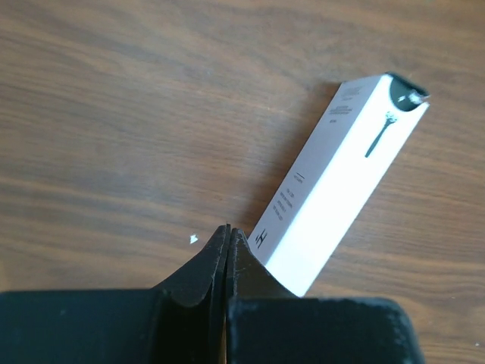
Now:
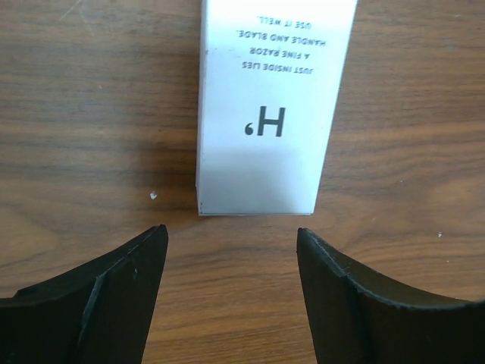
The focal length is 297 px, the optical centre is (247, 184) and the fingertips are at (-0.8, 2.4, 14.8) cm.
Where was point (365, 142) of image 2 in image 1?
[429, 267]
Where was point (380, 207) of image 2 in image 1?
[436, 314]
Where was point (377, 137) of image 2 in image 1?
[439, 265]
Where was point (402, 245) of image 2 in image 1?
[448, 347]
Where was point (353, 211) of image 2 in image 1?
[416, 313]
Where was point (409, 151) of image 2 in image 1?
[460, 278]
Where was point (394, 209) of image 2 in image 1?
[445, 317]
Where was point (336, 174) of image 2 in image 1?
[407, 285]
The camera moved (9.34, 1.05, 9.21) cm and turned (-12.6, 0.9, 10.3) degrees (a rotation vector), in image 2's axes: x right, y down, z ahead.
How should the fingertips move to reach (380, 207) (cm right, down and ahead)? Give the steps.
Same point in image 1: (436, 314)
Lens distortion: small
Without the rotation = (436, 314) rotated by (12.6, -0.9, -10.3) degrees = (433, 209)
Parallax in x = 433 − 380 = 53 px
Pixels from centre = 433 − 247 = 186 px
Depth = (focal length × move right − pixels from centre × move ahead) ÷ parallax = (297 × 9.34 − 186 × 9.21) ÷ 53 = (2773.98 − 1713.06) ÷ 53 = 1060.92 ÷ 53 = 20.0 cm
Right of the camera ≈ 9.1 cm
Down from the camera ≈ 1.6 cm
From the fingertips = (right, down, depth) − fingertips = (9.1, 1.6, 20.0) − (-0.8, 2.4, 14.8) = (9.9, -0.8, 5.2) cm
Would closing now pinch that exact spot? no
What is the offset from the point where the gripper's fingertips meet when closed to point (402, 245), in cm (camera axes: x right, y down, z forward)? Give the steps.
Same point in image 1: (448, 347)
Lens distortion: small
Without the rotation = (448, 347) rotated by (12.6, -0.9, -10.3) degrees = (445, 236)
Parallax in x = 445 − 402 = 43 px
Pixels from centre = 445 − 247 = 198 px
Depth = (focal length × move right − pixels from centre × move ahead) ÷ parallax = (297 × 9.34 − 198 × 9.21) ÷ 43 = (2773.98 − 1823.58) ÷ 43 = 950.4 ÷ 43 = 22.1 cm
Right of the camera ≈ 11.7 cm
Down from the camera ≈ 4.6 cm
From the fingertips = (right, down, depth) − fingertips = (11.7, 4.6, 22.1) − (-0.8, 2.4, 14.8) = (12.5, 2.2, 7.3) cm
Would closing now pinch that exact spot? no
